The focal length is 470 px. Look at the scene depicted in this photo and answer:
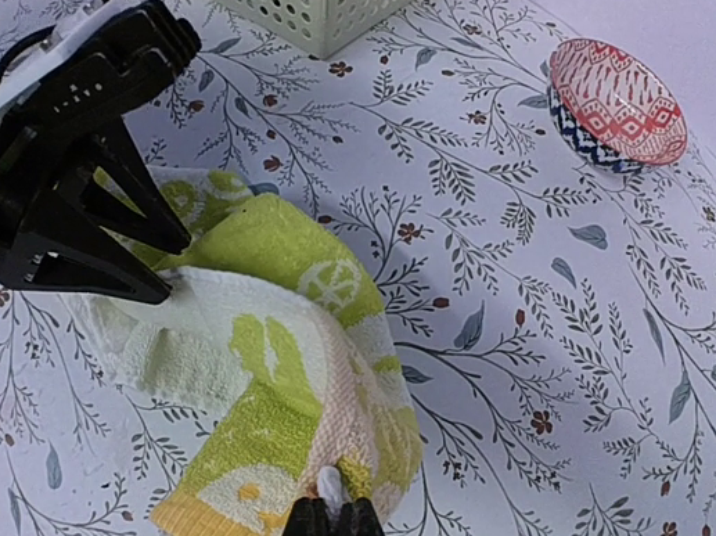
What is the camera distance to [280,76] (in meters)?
0.33

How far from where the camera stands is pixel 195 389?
228mm

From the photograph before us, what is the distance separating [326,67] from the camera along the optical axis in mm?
332

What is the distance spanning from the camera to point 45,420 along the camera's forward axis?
21.7 centimetres

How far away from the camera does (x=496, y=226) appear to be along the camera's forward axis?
0.964 ft

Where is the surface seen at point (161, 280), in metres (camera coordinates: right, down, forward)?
(-0.087, 0.005, 0.197)

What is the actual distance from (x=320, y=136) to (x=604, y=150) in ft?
0.61

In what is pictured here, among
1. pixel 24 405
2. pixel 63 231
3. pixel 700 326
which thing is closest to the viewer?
pixel 63 231

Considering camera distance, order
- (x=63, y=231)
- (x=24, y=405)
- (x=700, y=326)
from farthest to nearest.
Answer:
1. (x=700, y=326)
2. (x=24, y=405)
3. (x=63, y=231)

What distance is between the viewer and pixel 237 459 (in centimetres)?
18.1

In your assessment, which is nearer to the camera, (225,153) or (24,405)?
(24,405)

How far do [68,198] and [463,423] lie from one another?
0.23 meters

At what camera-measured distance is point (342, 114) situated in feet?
1.04

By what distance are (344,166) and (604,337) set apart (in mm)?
200

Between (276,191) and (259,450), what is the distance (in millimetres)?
161

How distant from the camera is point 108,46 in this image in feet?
0.35

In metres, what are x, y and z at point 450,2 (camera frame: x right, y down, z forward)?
(0.089, -0.245, 0.384)

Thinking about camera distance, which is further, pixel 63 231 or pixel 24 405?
pixel 24 405

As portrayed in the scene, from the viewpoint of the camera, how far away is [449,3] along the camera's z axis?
38.3cm

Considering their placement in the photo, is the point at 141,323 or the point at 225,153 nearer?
the point at 141,323

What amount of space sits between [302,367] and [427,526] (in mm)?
130

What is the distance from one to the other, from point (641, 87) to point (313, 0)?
0.847ft

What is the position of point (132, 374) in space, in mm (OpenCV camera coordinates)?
(-115, 55, 218)
